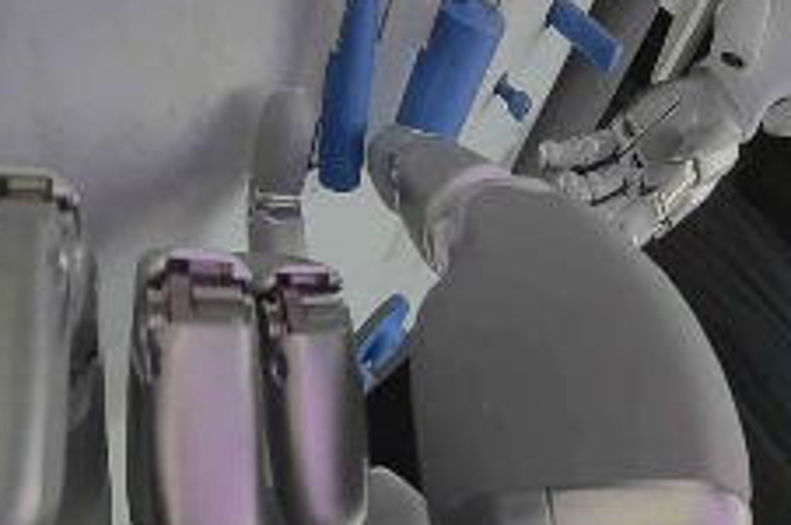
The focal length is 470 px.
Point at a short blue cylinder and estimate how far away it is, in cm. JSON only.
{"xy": [467, 29], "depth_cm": 14.1}
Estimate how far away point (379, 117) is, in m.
0.159
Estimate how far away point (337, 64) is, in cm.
12.7
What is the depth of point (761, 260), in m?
1.670
